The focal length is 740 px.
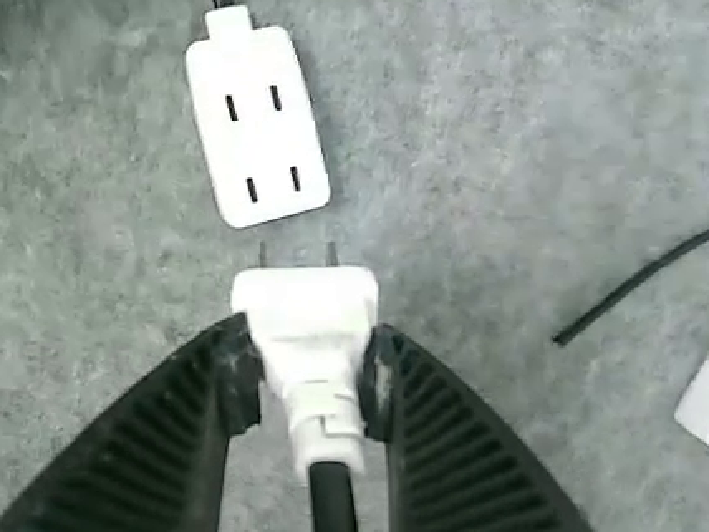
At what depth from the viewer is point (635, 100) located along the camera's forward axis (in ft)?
0.775

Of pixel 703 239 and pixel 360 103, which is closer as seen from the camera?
pixel 360 103

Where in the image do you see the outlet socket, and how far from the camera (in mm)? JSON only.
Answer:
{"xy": [255, 128], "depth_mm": 193}

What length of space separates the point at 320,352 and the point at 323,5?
12.3cm

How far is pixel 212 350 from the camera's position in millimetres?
120

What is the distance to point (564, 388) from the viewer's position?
0.827 feet

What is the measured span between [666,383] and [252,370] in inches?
7.47

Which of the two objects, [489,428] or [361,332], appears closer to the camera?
[489,428]

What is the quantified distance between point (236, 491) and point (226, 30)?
0.451 feet

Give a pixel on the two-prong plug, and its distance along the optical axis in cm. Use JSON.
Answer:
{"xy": [303, 310], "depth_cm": 12.7}

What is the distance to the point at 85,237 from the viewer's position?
0.682 ft

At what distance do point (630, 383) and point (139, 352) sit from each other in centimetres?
16.2

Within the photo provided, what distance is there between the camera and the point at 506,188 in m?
0.232

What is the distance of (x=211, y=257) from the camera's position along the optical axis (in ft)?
0.713

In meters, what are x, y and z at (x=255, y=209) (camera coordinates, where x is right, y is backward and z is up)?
(-0.026, -0.197, 0.015)

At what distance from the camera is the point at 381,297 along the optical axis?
22.9cm

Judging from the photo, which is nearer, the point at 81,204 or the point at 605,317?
the point at 81,204

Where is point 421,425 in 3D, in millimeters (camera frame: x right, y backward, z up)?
(9, -106, -22)

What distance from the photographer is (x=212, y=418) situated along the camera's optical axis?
110 mm
